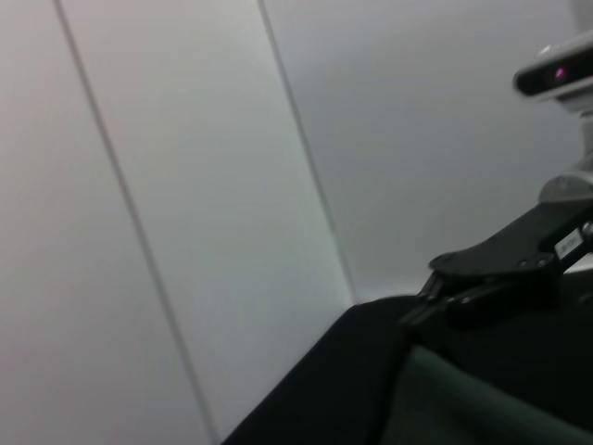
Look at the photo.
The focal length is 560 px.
Taking depth into account, the spot at pixel (x=72, y=382) and the spot at pixel (x=152, y=324) are 9.9cm apart.
The estimated distance from the spot at pixel (x=121, y=150) to the spot at pixel (x=409, y=288) is 49.7cm.
The distance between the lens and the spot at pixel (x=409, y=288) is 85.7cm.
Between the spot at pixel (x=265, y=292) and the spot at pixel (x=121, y=150), the lens is nearest to the spot at pixel (x=121, y=150).
